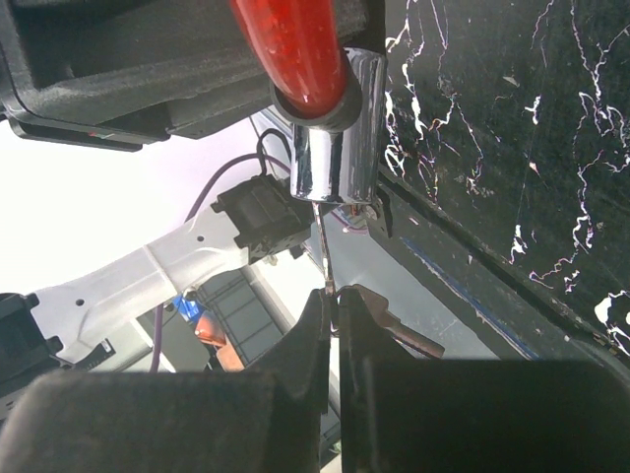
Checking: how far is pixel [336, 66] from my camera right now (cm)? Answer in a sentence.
The camera sees pixel [336, 66] at a depth of 7.1 cm.

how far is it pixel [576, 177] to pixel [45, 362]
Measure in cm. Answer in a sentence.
Between pixel [576, 177] and pixel [45, 362], the distance is 42.0 cm.

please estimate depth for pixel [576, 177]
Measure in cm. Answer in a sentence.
Seen from the camera, pixel [576, 177] lies at a depth of 20.2 cm.

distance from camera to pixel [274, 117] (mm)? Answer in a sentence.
The z-distance from the camera to pixel [274, 117] is 613 mm.

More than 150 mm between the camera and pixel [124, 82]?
no

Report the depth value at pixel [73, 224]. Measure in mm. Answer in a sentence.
From the viewpoint of this photo, pixel [73, 224] is 719 mm away.

